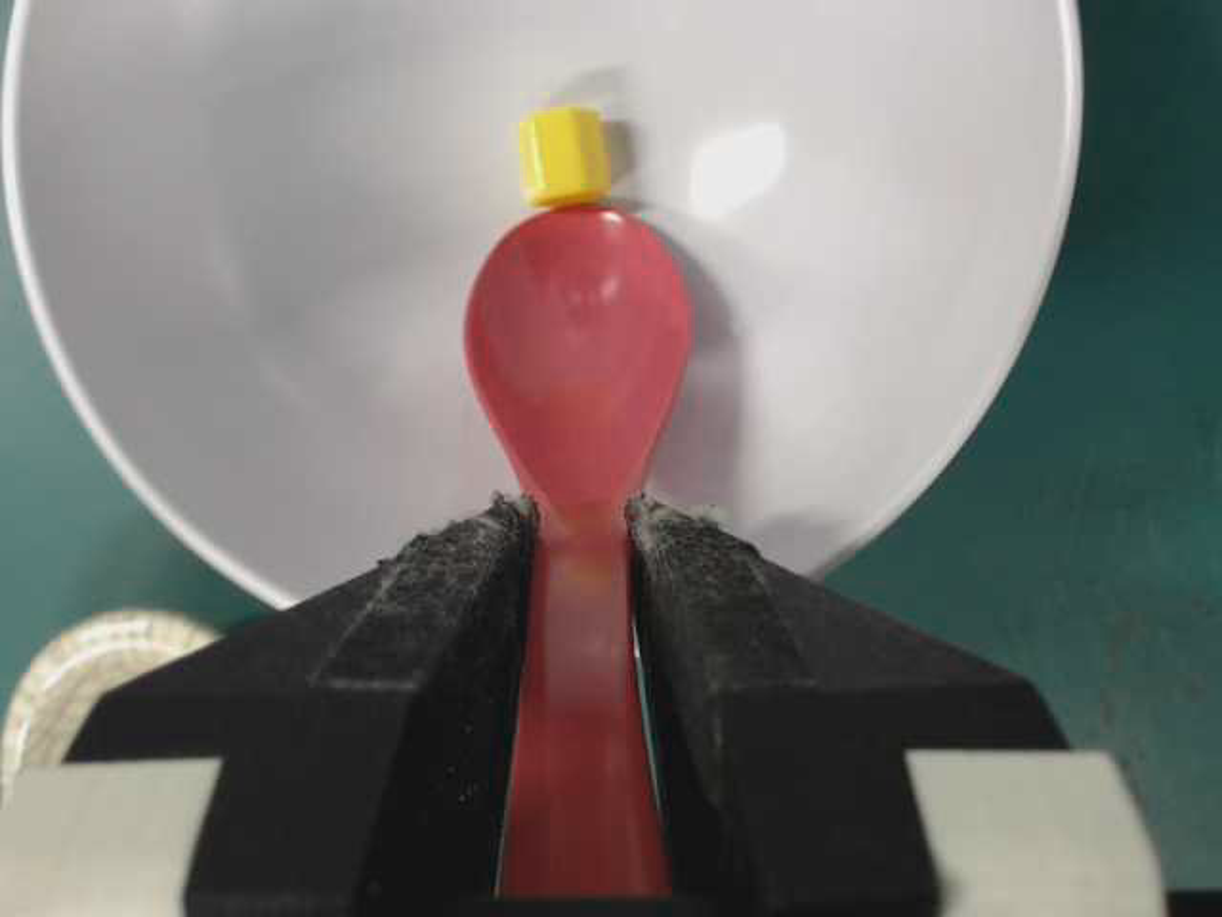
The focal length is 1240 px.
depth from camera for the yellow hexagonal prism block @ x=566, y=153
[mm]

Maybe 207 mm.

